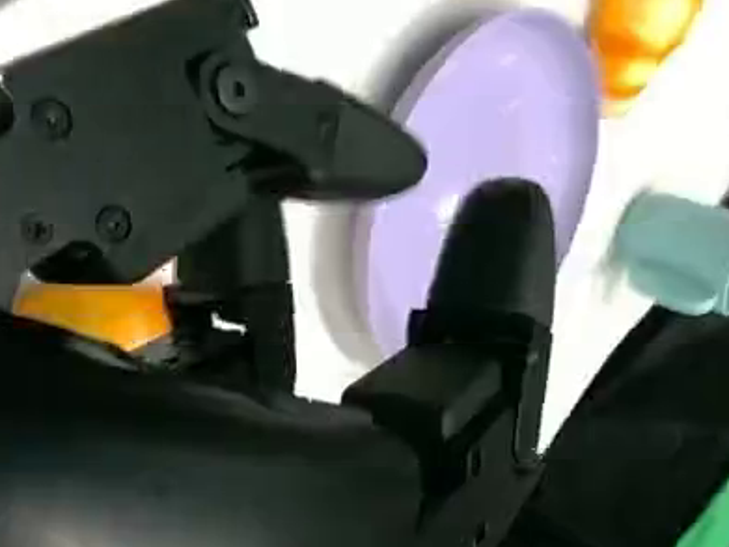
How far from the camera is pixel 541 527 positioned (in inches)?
35.82

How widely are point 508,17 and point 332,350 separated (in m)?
0.169

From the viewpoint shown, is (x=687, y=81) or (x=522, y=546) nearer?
(x=687, y=81)

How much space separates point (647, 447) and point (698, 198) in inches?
15.22

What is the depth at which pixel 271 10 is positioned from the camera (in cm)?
26.1

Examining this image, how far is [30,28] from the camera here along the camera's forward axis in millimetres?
210

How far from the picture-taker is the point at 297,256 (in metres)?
0.305

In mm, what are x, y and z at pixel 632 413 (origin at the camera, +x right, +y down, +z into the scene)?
(367, 192, 967)

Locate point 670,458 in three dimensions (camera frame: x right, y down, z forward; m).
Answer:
(0.392, 0.238, 0.901)

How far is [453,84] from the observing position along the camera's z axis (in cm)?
33.9

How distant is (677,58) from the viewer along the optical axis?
1.750 ft

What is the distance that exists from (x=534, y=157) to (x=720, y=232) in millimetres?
205

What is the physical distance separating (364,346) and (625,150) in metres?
0.282

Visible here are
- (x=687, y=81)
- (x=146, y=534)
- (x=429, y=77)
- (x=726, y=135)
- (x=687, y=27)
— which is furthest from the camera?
(x=726, y=135)

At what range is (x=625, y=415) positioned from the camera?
96.9 cm

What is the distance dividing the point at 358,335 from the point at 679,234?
314mm

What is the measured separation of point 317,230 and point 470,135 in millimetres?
106

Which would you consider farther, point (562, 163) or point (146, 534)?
point (562, 163)

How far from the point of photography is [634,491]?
888mm

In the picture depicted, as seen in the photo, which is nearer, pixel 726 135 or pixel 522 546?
pixel 726 135

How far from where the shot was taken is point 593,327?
58.4cm

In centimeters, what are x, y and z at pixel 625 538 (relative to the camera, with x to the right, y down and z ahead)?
(31.6, 32.2, 85.3)

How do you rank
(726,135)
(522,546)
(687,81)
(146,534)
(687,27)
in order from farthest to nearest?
(522,546)
(726,135)
(687,81)
(687,27)
(146,534)
